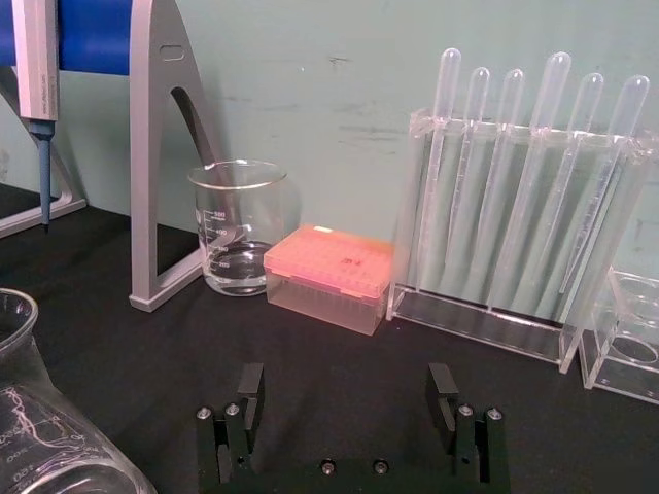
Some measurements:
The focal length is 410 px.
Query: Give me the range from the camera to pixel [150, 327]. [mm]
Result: 362 mm.
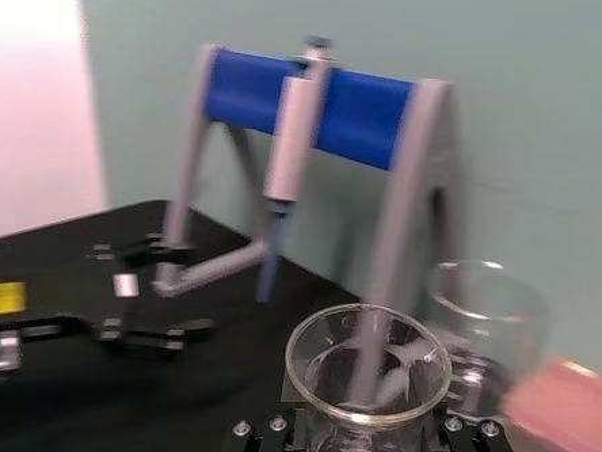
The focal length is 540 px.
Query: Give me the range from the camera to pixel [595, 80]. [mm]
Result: 373 mm.
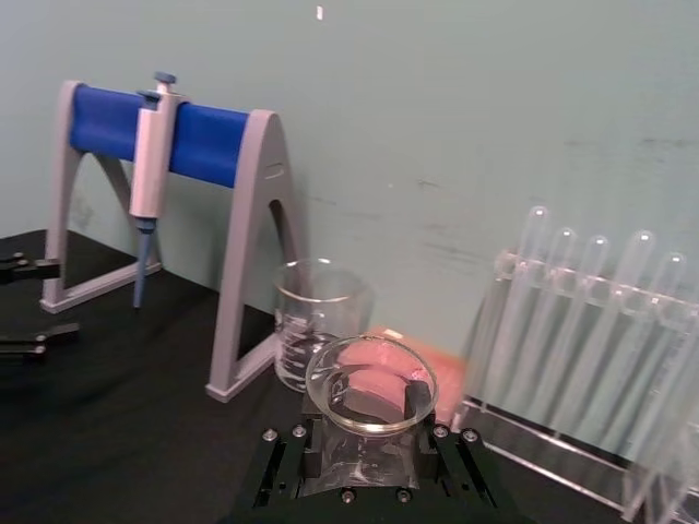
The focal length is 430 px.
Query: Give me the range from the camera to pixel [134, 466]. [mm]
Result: 351 mm.
